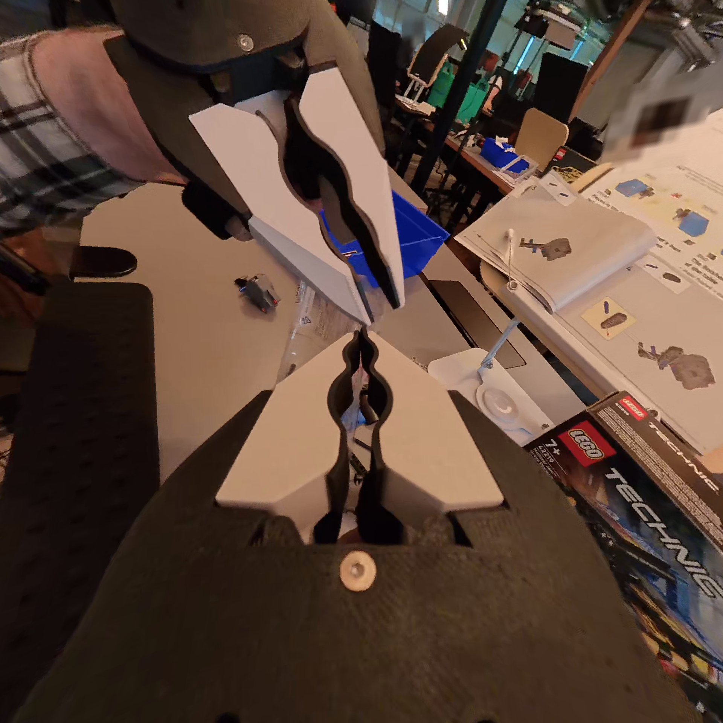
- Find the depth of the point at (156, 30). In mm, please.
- 104 mm
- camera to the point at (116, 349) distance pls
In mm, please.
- 328 mm
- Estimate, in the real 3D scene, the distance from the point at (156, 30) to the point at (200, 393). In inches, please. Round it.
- 12 in
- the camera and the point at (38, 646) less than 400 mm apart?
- Yes
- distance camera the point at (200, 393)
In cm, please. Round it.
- 35 cm
